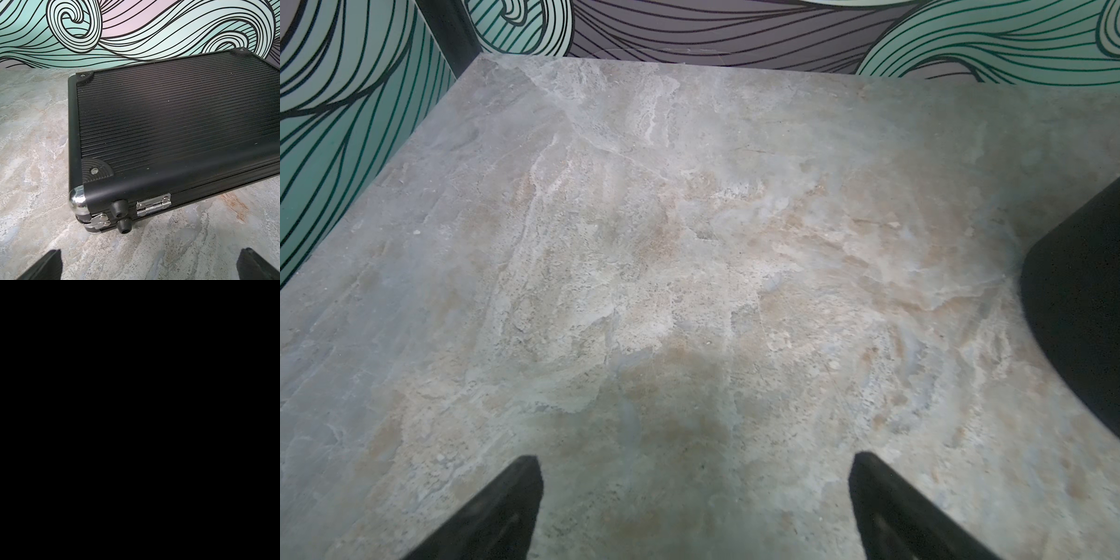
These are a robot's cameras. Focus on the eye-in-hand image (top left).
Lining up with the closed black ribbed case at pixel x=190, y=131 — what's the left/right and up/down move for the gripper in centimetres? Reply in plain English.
4.4 centimeters to the right and 2.6 centimeters up, then it's aligned.
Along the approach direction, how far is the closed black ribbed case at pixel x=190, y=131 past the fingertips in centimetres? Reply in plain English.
Close to 11.4 centimeters.
